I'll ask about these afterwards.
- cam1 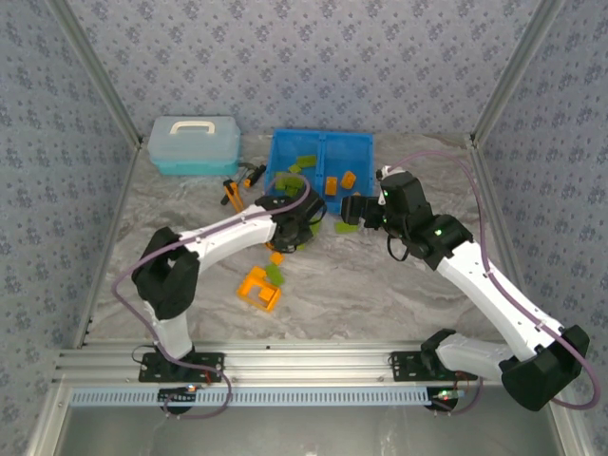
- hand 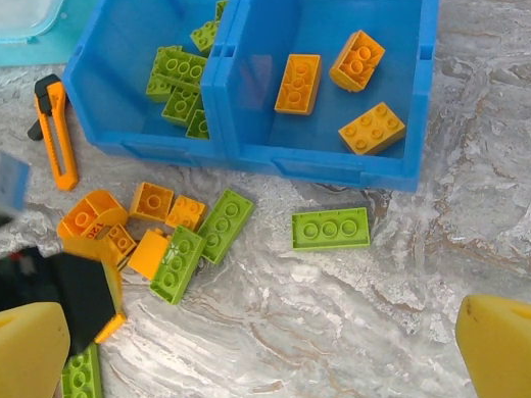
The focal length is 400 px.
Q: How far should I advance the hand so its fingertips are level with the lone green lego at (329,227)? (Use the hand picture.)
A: 21.3 cm
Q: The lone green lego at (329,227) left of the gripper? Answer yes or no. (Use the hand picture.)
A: no
